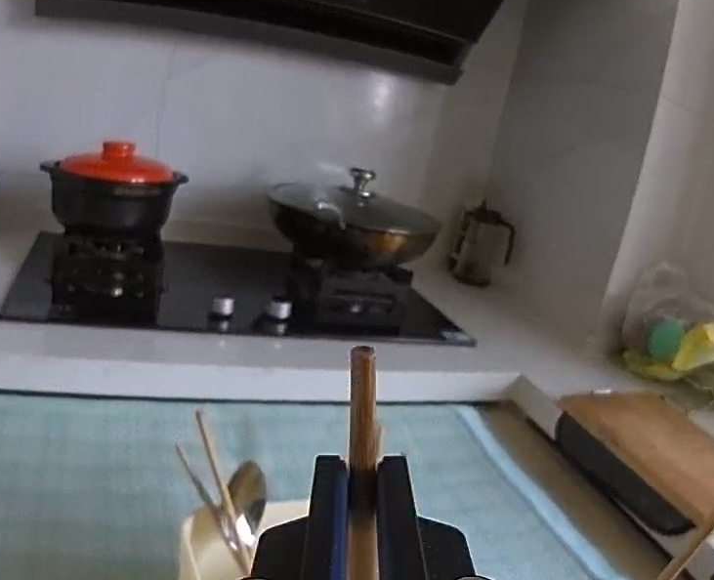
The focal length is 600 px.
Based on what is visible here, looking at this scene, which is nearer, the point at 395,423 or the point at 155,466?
the point at 155,466

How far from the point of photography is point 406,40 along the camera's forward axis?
1.18 meters

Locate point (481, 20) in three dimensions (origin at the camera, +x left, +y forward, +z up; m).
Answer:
(-0.254, 1.141, 0.557)

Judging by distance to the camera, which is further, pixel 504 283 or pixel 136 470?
pixel 504 283

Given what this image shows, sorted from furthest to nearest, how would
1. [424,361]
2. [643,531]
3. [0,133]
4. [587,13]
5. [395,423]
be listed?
[587,13] → [0,133] → [424,361] → [395,423] → [643,531]

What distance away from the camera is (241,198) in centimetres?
128.0

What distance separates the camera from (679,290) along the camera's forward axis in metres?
1.04

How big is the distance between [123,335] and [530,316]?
0.82 meters

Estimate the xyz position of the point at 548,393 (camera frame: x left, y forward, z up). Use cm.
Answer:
(-29.0, 87.3, -15.5)

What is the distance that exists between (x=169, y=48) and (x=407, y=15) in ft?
1.58

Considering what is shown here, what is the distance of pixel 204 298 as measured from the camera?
0.95 m

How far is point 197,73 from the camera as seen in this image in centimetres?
115.3

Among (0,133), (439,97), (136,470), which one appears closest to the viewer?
(136,470)

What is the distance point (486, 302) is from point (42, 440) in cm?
93.0

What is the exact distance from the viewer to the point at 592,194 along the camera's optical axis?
3.652 ft

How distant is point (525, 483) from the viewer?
0.74m

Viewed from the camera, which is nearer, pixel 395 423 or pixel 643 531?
pixel 643 531

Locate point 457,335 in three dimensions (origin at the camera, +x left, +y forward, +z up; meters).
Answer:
(-0.172, 1.023, -0.077)

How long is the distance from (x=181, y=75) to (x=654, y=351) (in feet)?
3.47

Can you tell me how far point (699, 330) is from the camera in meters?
0.90

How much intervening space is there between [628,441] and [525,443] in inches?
6.48

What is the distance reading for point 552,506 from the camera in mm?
700

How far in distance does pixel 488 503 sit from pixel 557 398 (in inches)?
9.60
